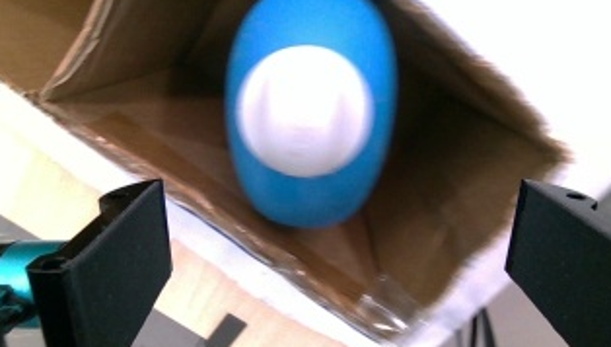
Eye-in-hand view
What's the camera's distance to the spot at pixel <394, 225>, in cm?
22.8
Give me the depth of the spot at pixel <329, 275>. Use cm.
16.8
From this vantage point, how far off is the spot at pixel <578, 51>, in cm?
28.0
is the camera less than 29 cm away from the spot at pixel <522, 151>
yep
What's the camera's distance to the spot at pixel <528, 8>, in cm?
27.3
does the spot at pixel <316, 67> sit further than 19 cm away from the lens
nope
